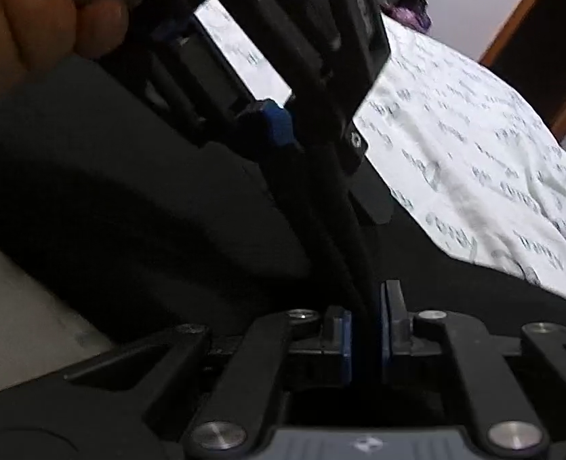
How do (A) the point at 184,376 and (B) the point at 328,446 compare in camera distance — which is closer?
(B) the point at 328,446

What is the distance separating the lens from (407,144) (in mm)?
385

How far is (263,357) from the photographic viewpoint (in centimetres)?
8.2

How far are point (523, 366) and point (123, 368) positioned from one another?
69mm

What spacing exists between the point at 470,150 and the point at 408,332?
37.8cm

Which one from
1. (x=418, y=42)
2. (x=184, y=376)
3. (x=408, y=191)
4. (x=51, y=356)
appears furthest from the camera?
(x=418, y=42)

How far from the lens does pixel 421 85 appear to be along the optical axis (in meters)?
0.528

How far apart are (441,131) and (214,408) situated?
41.4cm

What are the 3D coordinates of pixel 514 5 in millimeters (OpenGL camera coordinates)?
(1278, 1260, -2428)

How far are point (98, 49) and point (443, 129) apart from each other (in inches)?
14.84

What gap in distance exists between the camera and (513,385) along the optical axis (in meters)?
0.067

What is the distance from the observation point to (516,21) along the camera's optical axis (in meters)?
2.469

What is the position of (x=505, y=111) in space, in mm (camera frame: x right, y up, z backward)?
(288, 152, -600)

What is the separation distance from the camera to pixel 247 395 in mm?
71

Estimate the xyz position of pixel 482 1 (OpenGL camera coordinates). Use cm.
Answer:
(110.2, 128.5, -247.7)

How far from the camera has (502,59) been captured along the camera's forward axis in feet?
8.992

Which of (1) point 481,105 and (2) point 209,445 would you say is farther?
(1) point 481,105

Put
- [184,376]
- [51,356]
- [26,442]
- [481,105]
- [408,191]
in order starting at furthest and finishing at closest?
[481,105] > [408,191] > [51,356] > [184,376] > [26,442]

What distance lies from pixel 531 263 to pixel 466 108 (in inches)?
11.86

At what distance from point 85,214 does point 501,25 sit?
114.74 inches

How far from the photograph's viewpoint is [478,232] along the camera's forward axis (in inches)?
12.52

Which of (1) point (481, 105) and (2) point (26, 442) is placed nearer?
(2) point (26, 442)

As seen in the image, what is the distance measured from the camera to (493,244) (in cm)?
31.1
